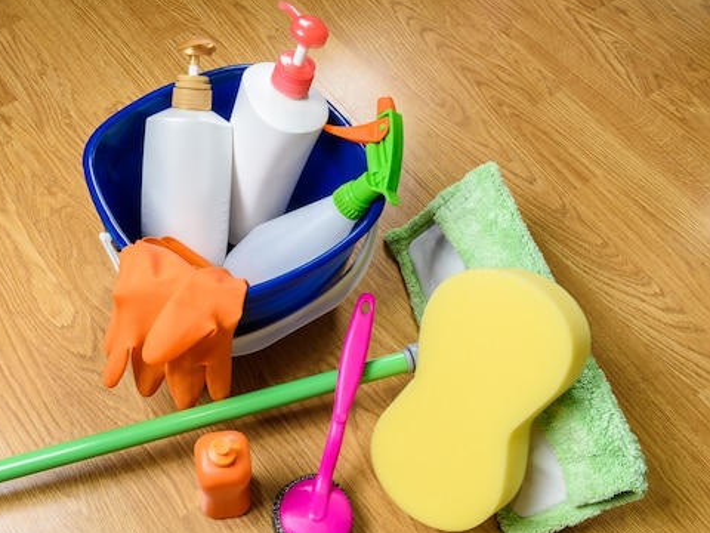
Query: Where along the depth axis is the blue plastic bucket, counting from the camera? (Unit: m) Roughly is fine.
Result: 1.4
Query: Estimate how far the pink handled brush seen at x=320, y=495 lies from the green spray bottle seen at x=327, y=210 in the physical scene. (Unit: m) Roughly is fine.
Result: 0.3
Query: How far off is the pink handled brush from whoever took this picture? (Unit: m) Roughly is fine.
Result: 1.3
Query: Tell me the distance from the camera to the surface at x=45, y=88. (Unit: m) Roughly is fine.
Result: 1.6
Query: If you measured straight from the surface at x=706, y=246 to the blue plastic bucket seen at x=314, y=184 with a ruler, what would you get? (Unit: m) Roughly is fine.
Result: 0.5
